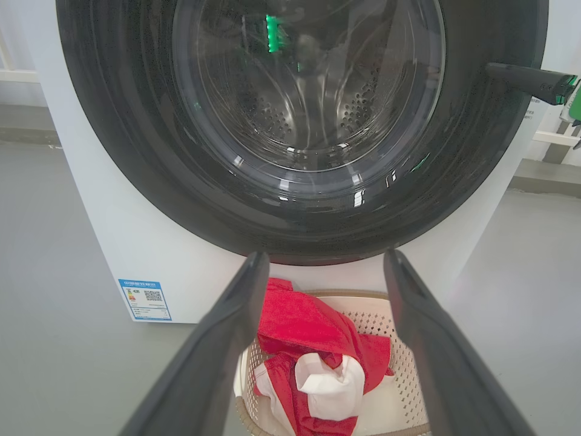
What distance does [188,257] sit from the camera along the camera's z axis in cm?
48.9

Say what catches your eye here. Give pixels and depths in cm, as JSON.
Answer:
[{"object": "door", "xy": [307, 120], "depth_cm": 40.4}]

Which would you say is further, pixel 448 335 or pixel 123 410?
pixel 123 410

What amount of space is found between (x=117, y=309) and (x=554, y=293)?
110.3 cm

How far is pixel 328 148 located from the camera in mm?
420

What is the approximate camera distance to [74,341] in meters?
0.582

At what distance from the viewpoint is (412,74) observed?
0.337 m

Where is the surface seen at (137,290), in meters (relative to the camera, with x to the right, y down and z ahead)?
(-0.266, 0.128, 0.540)

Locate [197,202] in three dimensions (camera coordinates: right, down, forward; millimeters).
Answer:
(-118, -19, 398)

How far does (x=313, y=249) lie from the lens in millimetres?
427

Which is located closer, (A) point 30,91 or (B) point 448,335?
(B) point 448,335

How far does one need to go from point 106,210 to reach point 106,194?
0.028 meters

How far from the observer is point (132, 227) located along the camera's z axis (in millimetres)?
461

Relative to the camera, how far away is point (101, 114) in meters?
0.337

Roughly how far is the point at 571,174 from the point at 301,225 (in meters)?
1.654

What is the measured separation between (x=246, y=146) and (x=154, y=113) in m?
0.119

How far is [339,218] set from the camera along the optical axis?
41.3 cm

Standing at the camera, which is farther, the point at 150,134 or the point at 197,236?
the point at 197,236
